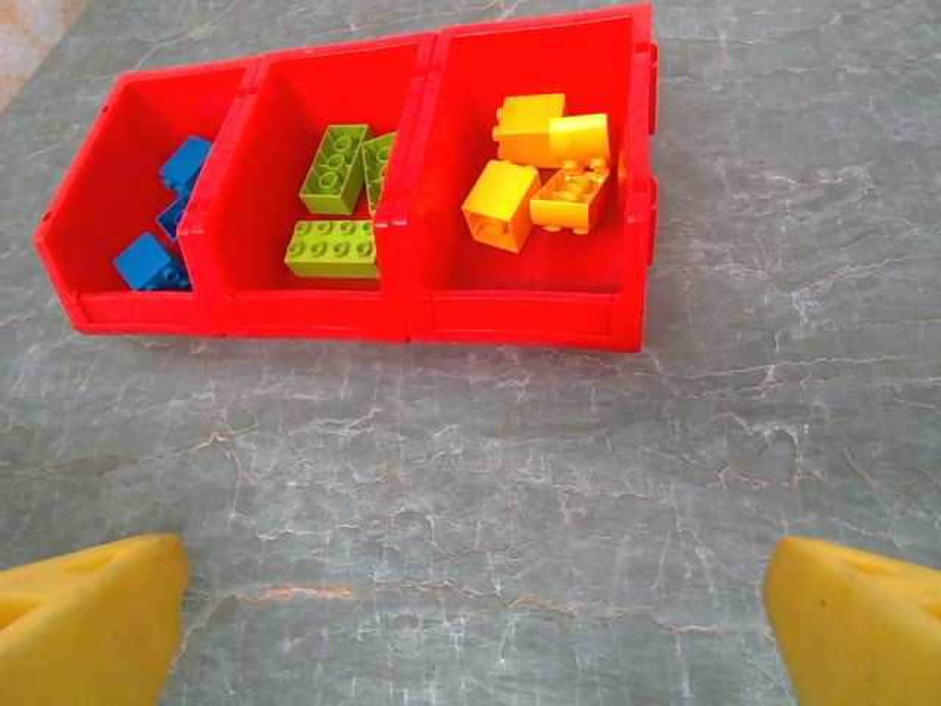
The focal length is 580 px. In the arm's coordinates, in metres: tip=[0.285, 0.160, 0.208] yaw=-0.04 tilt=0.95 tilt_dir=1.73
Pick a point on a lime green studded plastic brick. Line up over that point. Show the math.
Lime green studded plastic brick: at (328, 249)
Going straight down, the gripper lands at: (593, 611)
Gap right in the picture ≈ -0.142 m
Gap up in the picture ≈ 0.206 m
Picture right, in the arm's axes = (cos(yaw), sin(yaw)) = (cos(-0.04), sin(-0.04)) = (0.999, -0.040)
Picture up, in the arm's axes = (-sin(yaw), cos(yaw)) = (0.040, 0.999)
Move = gap right × picture right + gap up × picture up = -0.142 × (0.999, -0.040) + 0.206 × (0.040, 0.999) = (-0.134, 0.211) m
Target = tip + move = (0.285, 0.160) + (-0.134, 0.211) = (0.151, 0.371) m
Distance to move = √((-0.134)² + 0.211²) = 0.250 m
Lined up already (within 0.02 m)? 0.250 ≥ 0.02, so no
